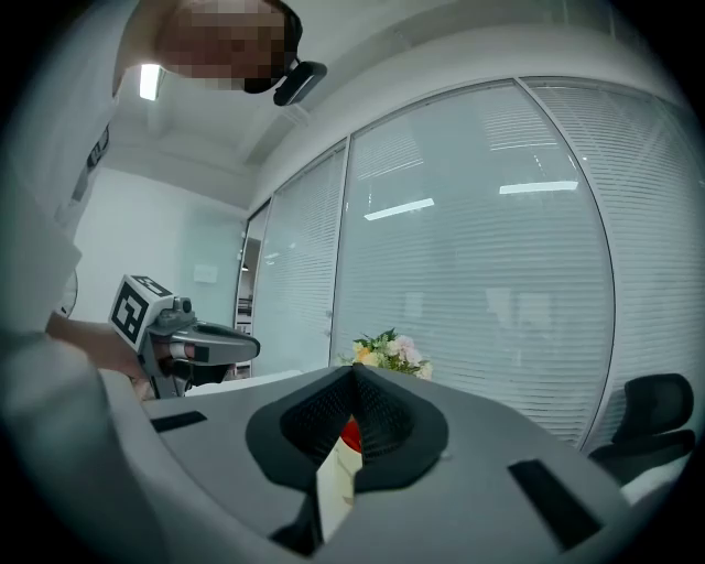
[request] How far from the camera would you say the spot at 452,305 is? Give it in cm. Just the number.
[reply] 48.7
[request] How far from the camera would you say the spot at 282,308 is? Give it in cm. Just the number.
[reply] 109.2
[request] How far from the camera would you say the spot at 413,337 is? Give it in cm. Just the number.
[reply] 54.7
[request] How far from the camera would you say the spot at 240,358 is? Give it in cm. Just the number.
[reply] 16.0
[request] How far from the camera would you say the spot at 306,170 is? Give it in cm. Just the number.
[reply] 124.6
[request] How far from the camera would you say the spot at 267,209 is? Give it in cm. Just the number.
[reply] 181.0
